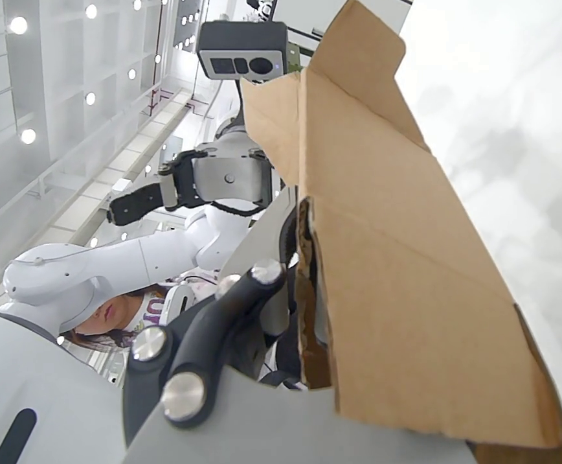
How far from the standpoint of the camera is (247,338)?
8.0cm

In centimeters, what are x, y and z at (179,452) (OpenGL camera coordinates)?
(-1.7, -3.8, -6.0)

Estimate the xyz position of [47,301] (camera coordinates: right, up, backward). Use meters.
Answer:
(-0.348, -0.102, -0.506)

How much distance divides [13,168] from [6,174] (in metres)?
0.115

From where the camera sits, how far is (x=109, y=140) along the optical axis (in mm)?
5758

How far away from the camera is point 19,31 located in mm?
3816

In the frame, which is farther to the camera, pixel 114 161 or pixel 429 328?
pixel 114 161

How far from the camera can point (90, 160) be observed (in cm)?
551.5

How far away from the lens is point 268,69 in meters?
0.223

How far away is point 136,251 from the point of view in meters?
0.561

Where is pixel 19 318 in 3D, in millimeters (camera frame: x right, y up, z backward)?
(-356, -117, -462)

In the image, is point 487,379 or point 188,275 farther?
point 188,275

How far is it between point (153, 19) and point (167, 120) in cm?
203.0

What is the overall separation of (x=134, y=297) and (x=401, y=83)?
3.023 ft

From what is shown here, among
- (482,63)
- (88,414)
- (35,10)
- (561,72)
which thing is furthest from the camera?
(35,10)

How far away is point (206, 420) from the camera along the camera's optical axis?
0.205 ft

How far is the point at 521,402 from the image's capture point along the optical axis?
0.220 ft

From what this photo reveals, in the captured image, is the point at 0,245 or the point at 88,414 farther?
the point at 0,245

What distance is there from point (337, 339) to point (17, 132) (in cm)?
568.3

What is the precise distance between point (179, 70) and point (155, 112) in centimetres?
93.4

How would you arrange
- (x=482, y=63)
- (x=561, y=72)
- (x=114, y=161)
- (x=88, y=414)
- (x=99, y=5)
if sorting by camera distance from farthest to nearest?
(x=114, y=161) → (x=99, y=5) → (x=88, y=414) → (x=482, y=63) → (x=561, y=72)

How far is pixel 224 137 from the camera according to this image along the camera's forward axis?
27.7 cm

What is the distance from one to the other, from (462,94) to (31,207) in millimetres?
5786
